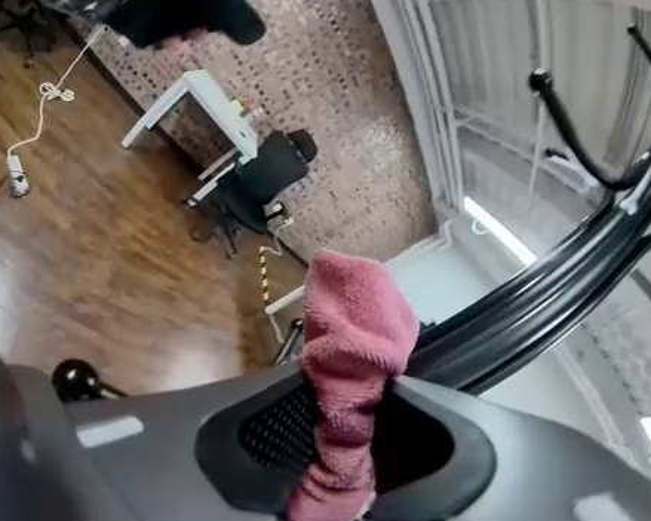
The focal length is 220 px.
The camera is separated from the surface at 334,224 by 317.7cm.
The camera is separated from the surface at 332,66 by 175.7cm.
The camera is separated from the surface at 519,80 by 112.5cm.
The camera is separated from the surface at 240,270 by 206.6cm.
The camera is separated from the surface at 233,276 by 191.5cm.
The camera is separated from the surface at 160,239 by 137.4cm.
